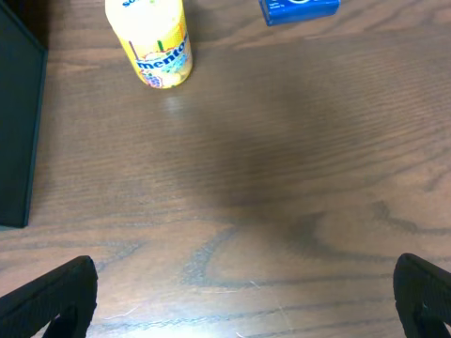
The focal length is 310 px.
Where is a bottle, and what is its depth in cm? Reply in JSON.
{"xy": [147, 23], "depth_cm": 21.8}
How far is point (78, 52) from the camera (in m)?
0.308
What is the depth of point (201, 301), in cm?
24.6
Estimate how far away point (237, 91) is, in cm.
30.0
